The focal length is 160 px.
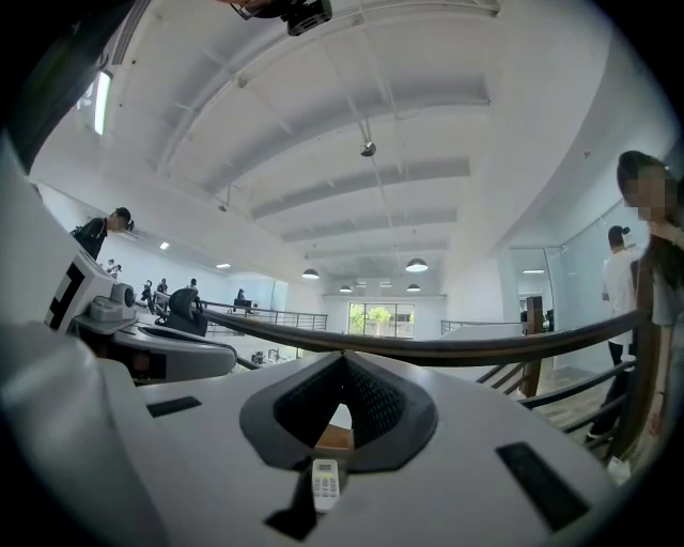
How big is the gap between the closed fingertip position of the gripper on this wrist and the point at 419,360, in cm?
44.8

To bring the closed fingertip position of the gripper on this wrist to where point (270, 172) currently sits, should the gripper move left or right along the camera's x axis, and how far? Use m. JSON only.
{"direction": "left", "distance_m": 1.510}

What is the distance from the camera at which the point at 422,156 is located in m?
2.347

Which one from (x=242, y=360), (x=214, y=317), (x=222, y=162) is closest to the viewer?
(x=242, y=360)

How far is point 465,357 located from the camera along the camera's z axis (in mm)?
377

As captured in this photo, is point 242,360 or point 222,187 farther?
point 222,187

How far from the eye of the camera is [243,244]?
15.182 feet

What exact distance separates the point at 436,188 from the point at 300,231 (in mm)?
4096

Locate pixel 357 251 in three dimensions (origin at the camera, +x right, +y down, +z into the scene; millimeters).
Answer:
(477, -772, 5643)

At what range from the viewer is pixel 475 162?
2.040 m

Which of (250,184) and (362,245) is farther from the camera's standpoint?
(362,245)

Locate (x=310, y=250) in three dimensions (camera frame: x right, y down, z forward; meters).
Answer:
(-1.271, -0.876, 6.051)

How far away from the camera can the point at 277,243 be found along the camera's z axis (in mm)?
5456

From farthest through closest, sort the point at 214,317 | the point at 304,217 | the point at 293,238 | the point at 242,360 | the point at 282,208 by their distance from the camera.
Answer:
the point at 293,238 → the point at 304,217 → the point at 282,208 → the point at 214,317 → the point at 242,360

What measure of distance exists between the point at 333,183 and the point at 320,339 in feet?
11.408

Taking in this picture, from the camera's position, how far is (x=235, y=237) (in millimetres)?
4419

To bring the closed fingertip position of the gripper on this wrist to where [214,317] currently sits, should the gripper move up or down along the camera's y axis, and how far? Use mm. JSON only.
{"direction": "down", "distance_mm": 231}

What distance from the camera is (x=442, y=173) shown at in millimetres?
2519

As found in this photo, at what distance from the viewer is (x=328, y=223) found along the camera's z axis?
4695mm

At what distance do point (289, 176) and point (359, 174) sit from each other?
1.482 m

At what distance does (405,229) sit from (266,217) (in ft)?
13.306

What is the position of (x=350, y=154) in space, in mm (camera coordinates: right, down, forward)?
(108, -2117, 2498)

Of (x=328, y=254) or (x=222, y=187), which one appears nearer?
(x=222, y=187)

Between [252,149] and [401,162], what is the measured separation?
2.709 meters

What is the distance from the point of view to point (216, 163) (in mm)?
2383

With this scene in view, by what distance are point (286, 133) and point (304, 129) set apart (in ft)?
0.942

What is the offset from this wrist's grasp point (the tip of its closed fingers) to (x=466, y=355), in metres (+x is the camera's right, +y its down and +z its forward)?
(0.364, 0.185, 0.270)
